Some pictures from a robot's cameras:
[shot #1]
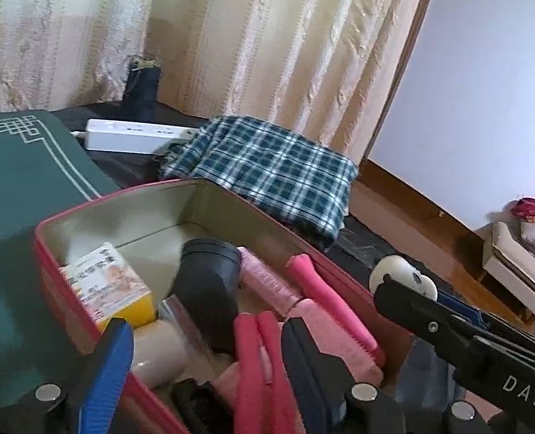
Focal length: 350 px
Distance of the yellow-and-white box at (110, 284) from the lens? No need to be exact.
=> Around 190 millimeters
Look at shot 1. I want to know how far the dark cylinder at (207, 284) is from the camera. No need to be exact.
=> Around 239 millimeters
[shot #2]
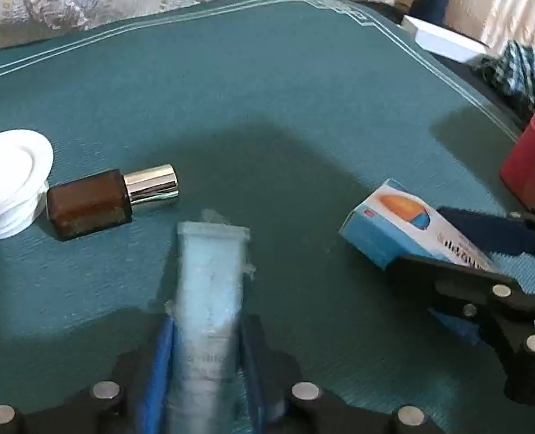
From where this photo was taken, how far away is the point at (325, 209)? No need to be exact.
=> Around 173 millimeters
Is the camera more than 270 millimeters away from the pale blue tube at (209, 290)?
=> No
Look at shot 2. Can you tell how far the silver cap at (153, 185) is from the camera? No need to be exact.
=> Around 144 millimeters
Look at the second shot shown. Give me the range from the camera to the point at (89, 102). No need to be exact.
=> Around 199 millimeters
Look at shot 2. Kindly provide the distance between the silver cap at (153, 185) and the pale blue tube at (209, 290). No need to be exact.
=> Around 53 millimeters
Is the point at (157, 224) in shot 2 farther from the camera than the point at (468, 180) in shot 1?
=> No
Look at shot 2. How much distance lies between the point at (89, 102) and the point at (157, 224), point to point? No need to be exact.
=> Around 114 millimeters
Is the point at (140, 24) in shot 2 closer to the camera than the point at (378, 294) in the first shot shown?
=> No
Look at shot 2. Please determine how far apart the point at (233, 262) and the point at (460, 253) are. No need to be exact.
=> Around 103 millimeters
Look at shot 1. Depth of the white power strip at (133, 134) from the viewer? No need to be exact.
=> Around 428 millimeters
